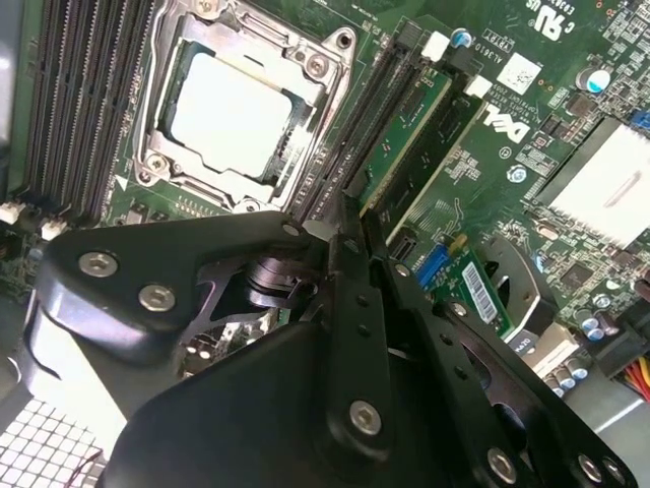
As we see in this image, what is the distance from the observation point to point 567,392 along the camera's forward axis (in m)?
0.24

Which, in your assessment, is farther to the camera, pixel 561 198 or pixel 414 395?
pixel 561 198

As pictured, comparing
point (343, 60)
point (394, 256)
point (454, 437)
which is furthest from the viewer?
point (394, 256)

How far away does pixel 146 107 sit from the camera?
0.560 ft

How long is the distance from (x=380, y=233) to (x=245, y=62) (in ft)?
0.28

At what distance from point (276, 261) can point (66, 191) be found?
142 mm

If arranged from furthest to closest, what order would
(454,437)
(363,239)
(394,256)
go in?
(394,256), (363,239), (454,437)

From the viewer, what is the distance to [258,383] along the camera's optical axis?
71mm

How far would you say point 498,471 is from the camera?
0.06 metres

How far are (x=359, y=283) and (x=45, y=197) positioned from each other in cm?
17.5

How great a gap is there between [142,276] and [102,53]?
13.2 centimetres

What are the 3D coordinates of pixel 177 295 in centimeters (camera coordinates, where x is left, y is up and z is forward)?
(2.8, -1.0, 7.6)

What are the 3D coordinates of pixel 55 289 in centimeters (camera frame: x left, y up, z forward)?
(4.6, -0.8, 6.8)

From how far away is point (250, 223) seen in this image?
111 millimetres

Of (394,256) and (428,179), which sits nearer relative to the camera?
(428,179)

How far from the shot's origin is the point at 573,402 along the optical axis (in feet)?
0.76

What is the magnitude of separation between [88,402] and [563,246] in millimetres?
201

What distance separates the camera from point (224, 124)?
16.8 cm

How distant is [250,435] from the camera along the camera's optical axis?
6.2 centimetres

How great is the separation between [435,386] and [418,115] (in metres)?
0.10

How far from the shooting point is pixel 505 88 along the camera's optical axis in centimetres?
16.0

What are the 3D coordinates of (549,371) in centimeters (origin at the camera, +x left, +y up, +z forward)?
(-12.1, -7.0, 21.2)

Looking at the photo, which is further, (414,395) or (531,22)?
(531,22)
